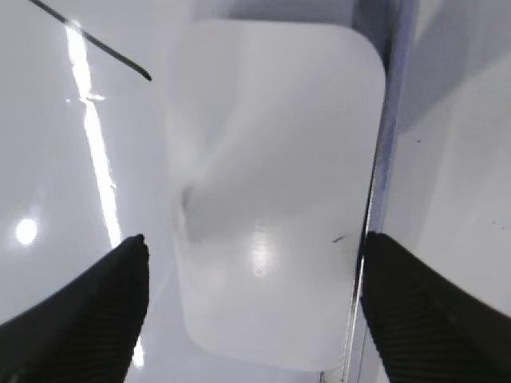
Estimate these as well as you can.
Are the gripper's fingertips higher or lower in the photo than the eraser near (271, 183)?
lower

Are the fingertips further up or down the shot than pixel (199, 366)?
up

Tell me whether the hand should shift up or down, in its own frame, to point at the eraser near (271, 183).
up

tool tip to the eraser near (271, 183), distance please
~24 mm

